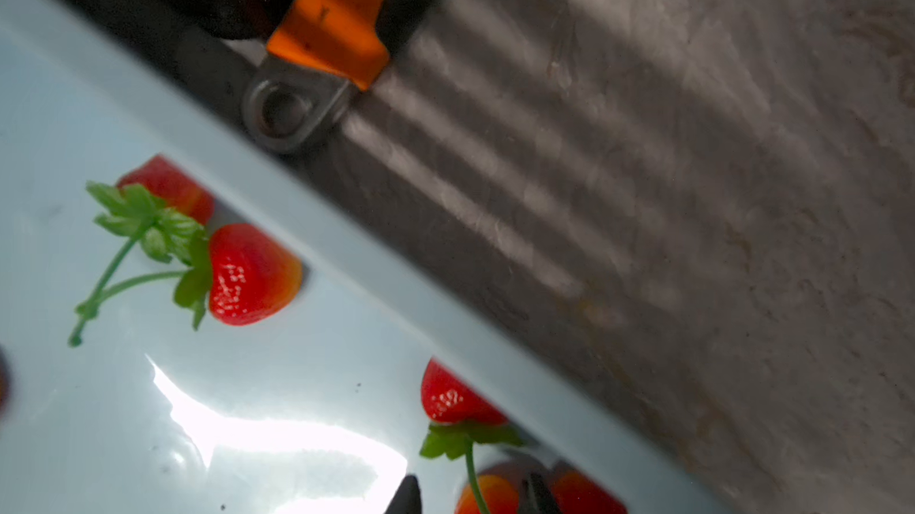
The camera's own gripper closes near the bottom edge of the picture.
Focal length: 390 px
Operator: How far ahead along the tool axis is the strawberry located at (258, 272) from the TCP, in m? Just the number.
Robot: 0.033
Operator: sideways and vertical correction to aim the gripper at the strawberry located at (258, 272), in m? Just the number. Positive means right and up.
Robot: -0.061, 0.042
